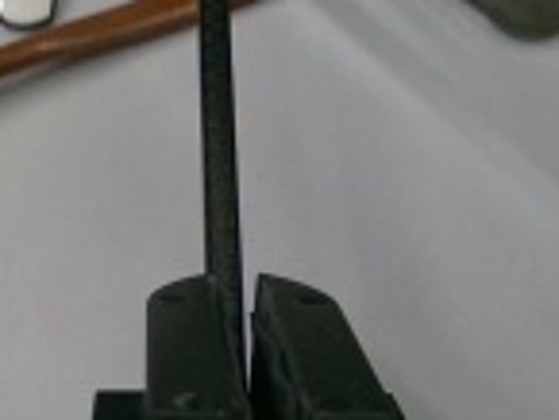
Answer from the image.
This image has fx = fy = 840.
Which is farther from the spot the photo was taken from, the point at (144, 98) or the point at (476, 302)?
The point at (144, 98).
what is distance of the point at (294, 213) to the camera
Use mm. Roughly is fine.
Approximately 195 millimetres.
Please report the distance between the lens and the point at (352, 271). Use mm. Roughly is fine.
Approximately 186 millimetres.
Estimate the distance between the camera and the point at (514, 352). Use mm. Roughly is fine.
Approximately 176 millimetres.
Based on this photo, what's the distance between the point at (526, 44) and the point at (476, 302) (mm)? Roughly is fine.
Approximately 77 millimetres.
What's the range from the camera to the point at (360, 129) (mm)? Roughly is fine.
Approximately 209 millimetres.
